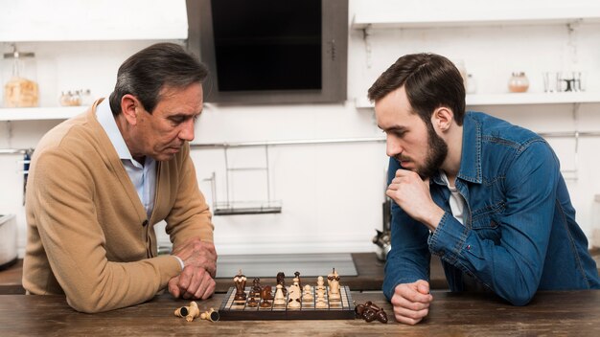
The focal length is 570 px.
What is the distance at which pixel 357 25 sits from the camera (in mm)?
2783

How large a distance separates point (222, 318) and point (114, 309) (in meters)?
0.31

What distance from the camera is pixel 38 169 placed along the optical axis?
1508 mm

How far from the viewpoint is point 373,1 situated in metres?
2.85

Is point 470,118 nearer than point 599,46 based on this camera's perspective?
Yes

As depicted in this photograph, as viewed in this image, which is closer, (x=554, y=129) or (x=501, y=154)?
(x=501, y=154)

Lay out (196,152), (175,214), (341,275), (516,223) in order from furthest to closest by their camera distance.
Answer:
1. (196,152)
2. (341,275)
3. (175,214)
4. (516,223)

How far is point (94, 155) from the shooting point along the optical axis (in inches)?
63.6

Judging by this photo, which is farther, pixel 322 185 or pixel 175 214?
pixel 322 185

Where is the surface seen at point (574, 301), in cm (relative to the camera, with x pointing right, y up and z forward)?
(70, -34, 146)

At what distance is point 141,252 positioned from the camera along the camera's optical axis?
5.93ft

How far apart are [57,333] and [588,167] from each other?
2.63 meters

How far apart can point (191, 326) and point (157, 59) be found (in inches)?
30.0

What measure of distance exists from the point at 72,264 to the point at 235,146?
4.98ft

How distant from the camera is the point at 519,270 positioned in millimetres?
1412

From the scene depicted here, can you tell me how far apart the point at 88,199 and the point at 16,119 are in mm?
1409

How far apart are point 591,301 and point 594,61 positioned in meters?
1.83

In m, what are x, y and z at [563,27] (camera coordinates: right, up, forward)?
(1.32, 0.71, 2.86)

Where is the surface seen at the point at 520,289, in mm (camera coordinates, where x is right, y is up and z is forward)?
(541, -297, 1401)

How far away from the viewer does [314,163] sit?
9.69ft

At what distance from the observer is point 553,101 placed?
266 centimetres

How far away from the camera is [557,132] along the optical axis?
2.92 metres

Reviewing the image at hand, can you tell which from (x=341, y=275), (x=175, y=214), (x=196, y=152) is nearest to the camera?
(x=175, y=214)
